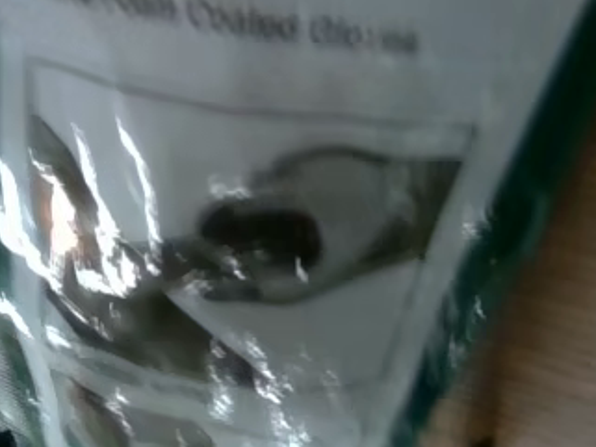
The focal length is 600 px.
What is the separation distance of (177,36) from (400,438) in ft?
0.228

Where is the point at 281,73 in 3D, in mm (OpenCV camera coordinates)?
(-2, -15, 63)

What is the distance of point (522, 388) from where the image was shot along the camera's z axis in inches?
3.49

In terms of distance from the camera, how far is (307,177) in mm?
69

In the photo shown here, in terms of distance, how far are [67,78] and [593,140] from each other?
59mm

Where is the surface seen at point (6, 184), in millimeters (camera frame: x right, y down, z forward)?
(-40, -5, 78)

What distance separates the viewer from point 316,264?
0.246 ft

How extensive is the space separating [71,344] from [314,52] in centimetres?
5.8

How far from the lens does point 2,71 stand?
7.0cm

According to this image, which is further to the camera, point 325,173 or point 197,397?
point 197,397

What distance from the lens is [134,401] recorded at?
0.303 feet

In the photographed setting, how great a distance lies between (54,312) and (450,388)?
0.061 m

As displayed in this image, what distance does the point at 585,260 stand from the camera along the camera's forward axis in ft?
0.252

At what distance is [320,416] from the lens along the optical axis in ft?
0.293

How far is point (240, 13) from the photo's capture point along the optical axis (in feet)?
0.200

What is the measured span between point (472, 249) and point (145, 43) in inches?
1.78

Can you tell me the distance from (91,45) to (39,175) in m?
0.020

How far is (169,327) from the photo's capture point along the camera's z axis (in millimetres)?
83

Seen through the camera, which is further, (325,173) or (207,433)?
(207,433)

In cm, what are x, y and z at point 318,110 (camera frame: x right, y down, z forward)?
(0.2, -1.2, 6.5)
